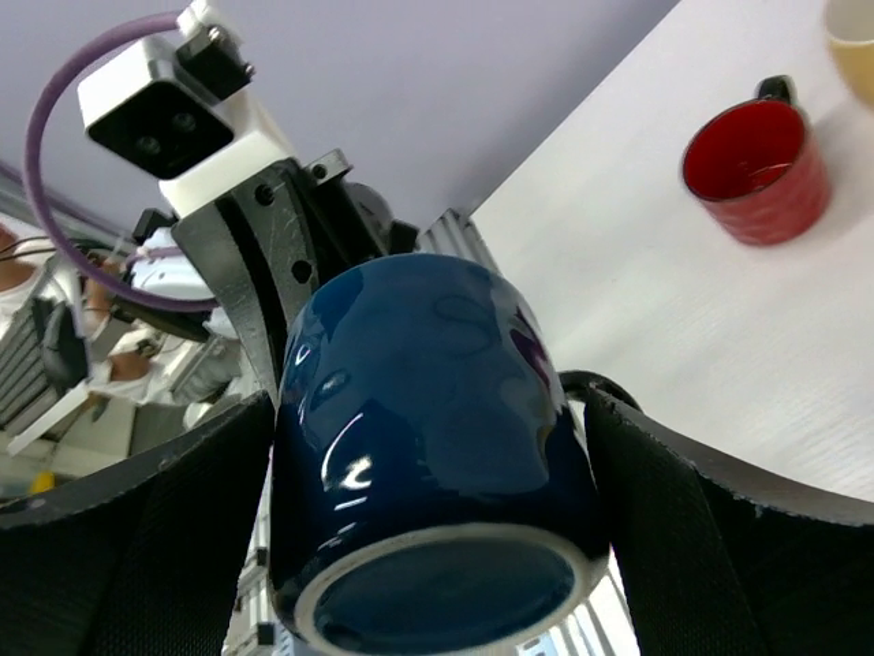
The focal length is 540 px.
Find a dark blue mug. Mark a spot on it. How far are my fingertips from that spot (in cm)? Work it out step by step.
Where the fingertips would meet: pixel (427, 404), depth ≈ 14.9 cm
Dark blue mug: pixel (439, 526), depth ≈ 10.2 cm
Ahead = object depth - fingertip depth = 10.2 - 14.9 = -4.7 cm
Right of the fingertips ≈ 0.3 cm
Down from the fingertips ≈ 1.7 cm
Straight-line distance = √(ahead² + right² + down²) = √((-4.7)² + 0.3² + 1.7²) = 5.0 cm
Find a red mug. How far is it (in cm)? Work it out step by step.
Pixel: (754, 167)
Edge pixels: (723, 112), (809, 228)
Size in the image = √((809 - 723)² + (228 - 112)²) = 144 px
Actual size ≈ 11.3 cm
Distance = focal length × actual size / size in the image = 540 × 11.3 / 144 = 42.4 cm
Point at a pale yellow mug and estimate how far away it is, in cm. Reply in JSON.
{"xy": [841, 23], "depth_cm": 38.2}
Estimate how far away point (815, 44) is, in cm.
47.8
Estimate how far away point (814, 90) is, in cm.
46.4
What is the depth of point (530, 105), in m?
0.734
